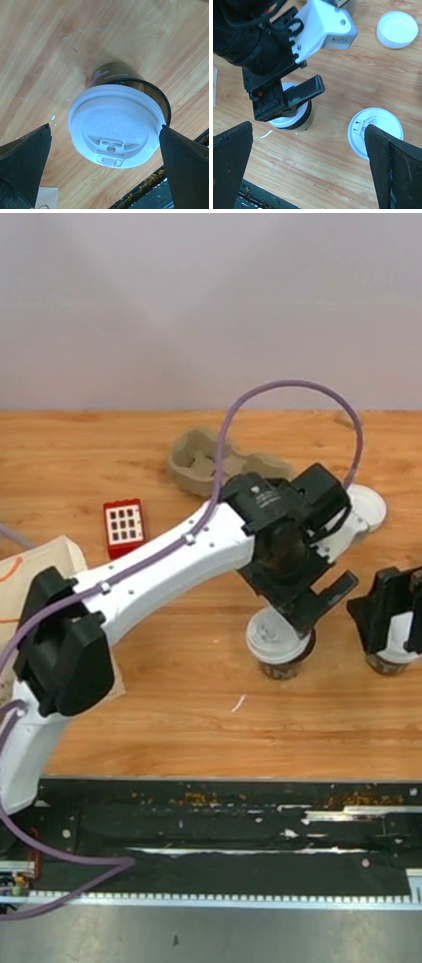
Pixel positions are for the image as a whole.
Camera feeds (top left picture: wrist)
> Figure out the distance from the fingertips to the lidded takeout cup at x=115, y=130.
Something like 1.8 centimetres.
